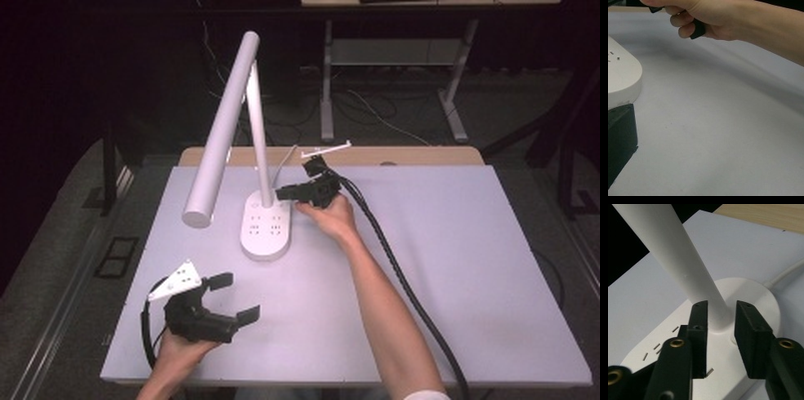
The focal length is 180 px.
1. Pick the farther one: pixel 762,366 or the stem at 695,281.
stem at 695,281
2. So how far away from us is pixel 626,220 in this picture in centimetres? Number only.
7.9
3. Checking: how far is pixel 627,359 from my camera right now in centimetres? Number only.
17.8
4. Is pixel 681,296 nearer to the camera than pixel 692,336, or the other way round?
pixel 692,336
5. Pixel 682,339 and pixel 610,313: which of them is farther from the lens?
pixel 610,313
